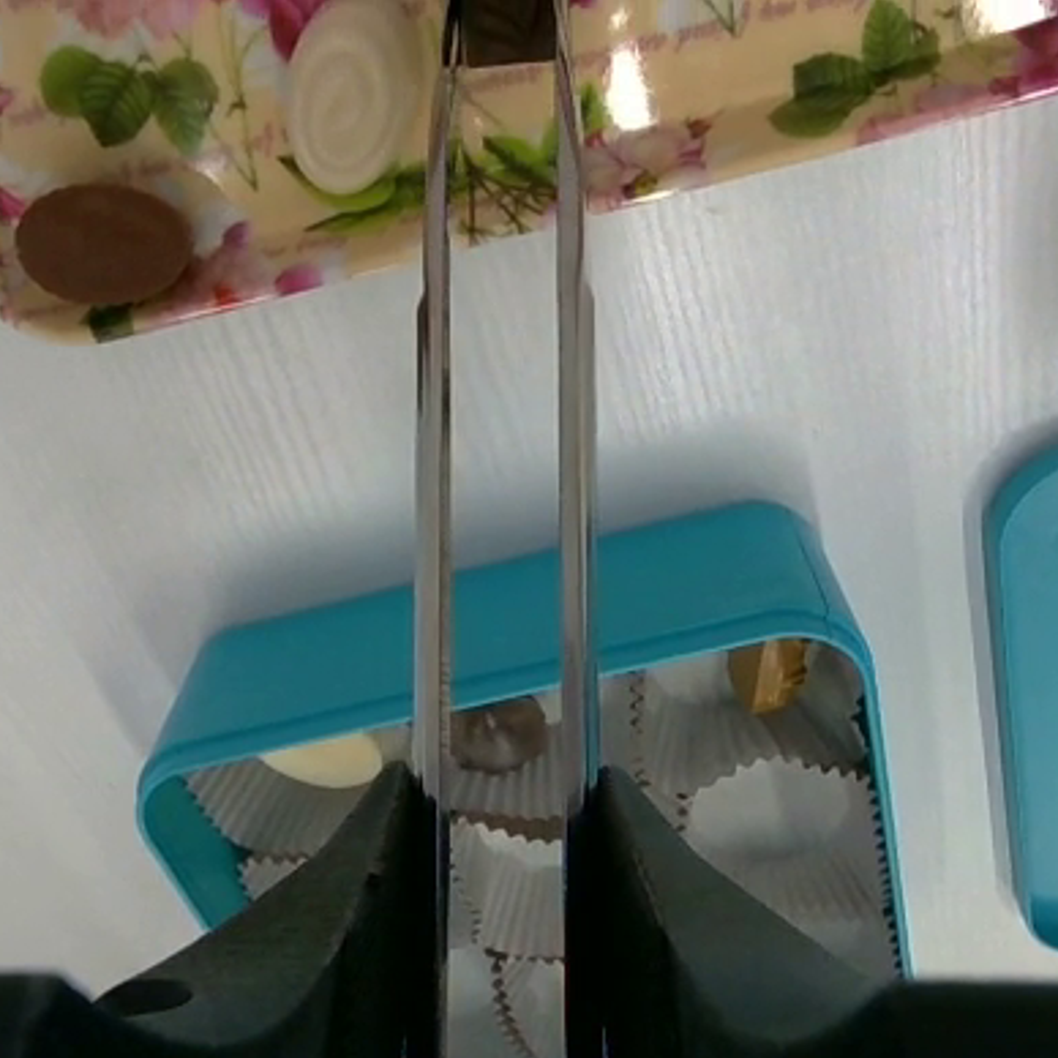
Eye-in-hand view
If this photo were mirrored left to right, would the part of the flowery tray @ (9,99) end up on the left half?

No.

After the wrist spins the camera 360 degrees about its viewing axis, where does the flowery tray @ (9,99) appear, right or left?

Left.

